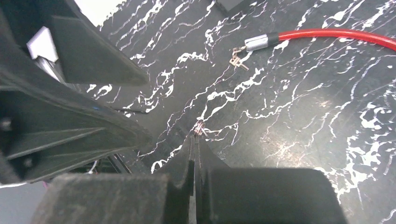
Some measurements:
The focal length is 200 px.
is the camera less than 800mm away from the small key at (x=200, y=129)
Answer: yes
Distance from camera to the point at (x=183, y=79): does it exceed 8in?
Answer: yes
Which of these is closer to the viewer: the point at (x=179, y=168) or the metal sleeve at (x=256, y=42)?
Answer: point at (x=179, y=168)
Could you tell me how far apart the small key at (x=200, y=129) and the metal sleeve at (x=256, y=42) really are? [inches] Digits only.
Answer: 7.5
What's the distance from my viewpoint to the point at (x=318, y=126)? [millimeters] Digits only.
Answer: 329
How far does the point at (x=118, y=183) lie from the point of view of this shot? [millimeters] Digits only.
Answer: 33
